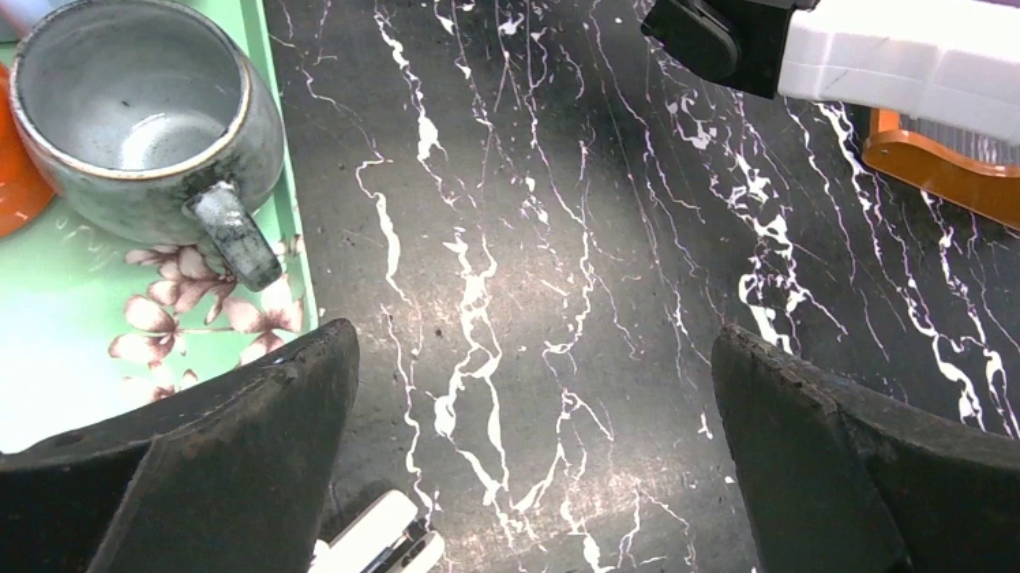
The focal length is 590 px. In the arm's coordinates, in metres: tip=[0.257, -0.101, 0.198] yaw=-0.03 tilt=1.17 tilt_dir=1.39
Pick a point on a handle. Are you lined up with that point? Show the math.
Handle: at (218, 209)
Spot straight below the gripper: (429, 382)
Offset right in the image ≈ -0.098 m
Offset up in the image ≈ 0.059 m
Image right, in the arm's axes = (cos(yaw), sin(yaw)) = (cos(-0.03), sin(-0.03)) = (1.000, -0.030)
Image up, in the arm's axes = (-sin(yaw), cos(yaw)) = (0.030, 1.000)
Move = offset right × image right + offset up × image up = -0.098 × (1.000, -0.030) + 0.059 × (0.030, 1.000) = (-0.096, 0.062) m
Target = tip + move = (0.257, -0.101) + (-0.096, 0.062) = (0.161, -0.039) m
Distance to move = √((-0.096)² + 0.062²) = 0.114 m
Lined up (within 0.02 m)? 0.114 ≥ 0.02, so no
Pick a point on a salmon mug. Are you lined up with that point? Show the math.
Salmon mug: at (12, 193)
Spot straight below the gripper: (429, 382)
Offset right in the image ≈ -0.186 m
Offset up in the image ≈ 0.072 m
Image right, in the arm's axes = (cos(yaw), sin(yaw)) = (cos(-0.03), sin(-0.03)) = (1.000, -0.030)
Image up, in the arm's axes = (-sin(yaw), cos(yaw)) = (0.030, 1.000)
Move = offset right × image right + offset up × image up = -0.186 × (1.000, -0.030) + 0.072 × (0.030, 1.000) = (-0.184, 0.078) m
Target = tip + move = (0.257, -0.101) + (-0.184, 0.078) = (0.073, -0.023) m
Distance to move = √((-0.184)² + 0.078²) = 0.200 m
Lined up (within 0.02 m)? 0.200 ≥ 0.02, so no
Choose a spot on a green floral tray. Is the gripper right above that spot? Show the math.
Green floral tray: at (117, 319)
Spot straight below the gripper: (429, 382)
Offset right in the image ≈ -0.151 m
Offset up in the image ≈ 0.025 m
Image right, in the arm's axes = (cos(yaw), sin(yaw)) = (cos(-0.03), sin(-0.03)) = (1.000, -0.030)
Image up, in the arm's axes = (-sin(yaw), cos(yaw)) = (0.030, 1.000)
Move = offset right × image right + offset up × image up = -0.151 × (1.000, -0.030) + 0.025 × (0.030, 1.000) = (-0.150, 0.030) m
Target = tip + move = (0.257, -0.101) + (-0.150, 0.030) = (0.107, -0.071) m
Distance to move = √((-0.150)² + 0.030²) = 0.153 m
Lined up (within 0.02 m)? 0.153 ≥ 0.02, so no
